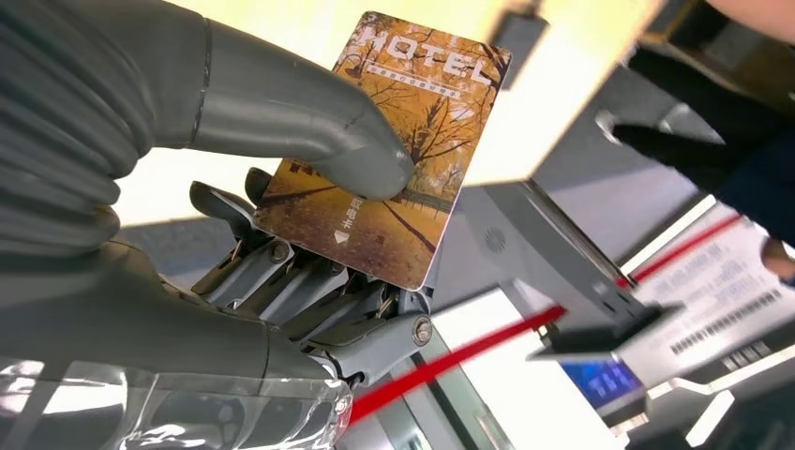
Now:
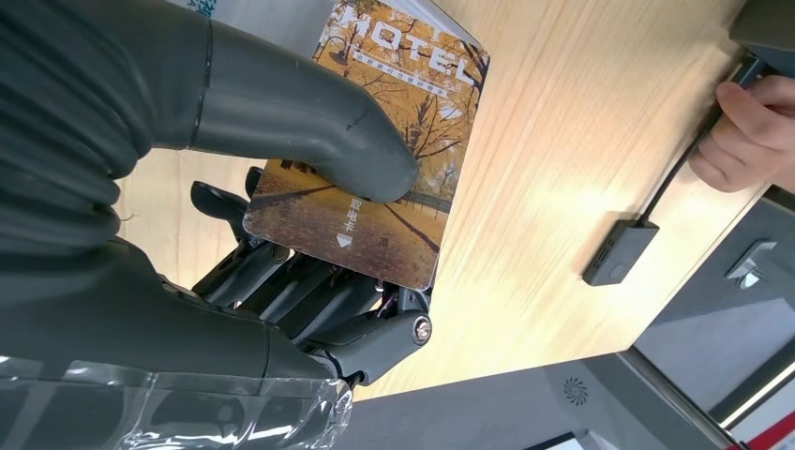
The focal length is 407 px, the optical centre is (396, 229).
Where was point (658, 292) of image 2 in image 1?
[556, 113]
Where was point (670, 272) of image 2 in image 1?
[568, 90]
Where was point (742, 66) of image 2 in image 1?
out of view
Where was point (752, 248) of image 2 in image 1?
[669, 112]
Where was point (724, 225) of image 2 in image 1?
[623, 38]
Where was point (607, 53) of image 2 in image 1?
out of view
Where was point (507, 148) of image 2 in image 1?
out of view
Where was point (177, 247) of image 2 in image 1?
out of view
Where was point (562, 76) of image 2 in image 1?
out of view
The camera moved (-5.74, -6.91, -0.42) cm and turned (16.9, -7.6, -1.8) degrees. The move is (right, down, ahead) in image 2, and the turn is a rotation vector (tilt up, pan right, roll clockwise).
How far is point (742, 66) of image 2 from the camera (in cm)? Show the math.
Match in image 1: out of view, so can't triangulate
Estimated depth ≈ 30.8 cm
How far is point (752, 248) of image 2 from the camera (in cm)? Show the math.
Match in image 1: (669, 112)
Lens distortion: small
Corrected for the turn = (669, 112) rotated by (-16.9, 7.6, 1.8) degrees = (744, 240)
Parallax in x = 744 − 752 = -8 px, too small to triangulate
Estimated depth ≈ 264.2 cm
